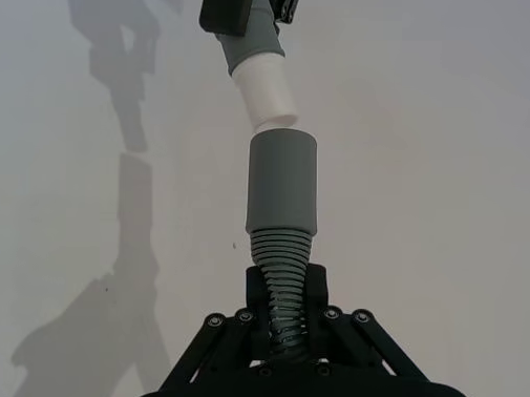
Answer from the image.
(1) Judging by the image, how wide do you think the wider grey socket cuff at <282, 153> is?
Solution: 0.028 metres.
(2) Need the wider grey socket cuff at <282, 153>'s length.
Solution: 0.043 metres.
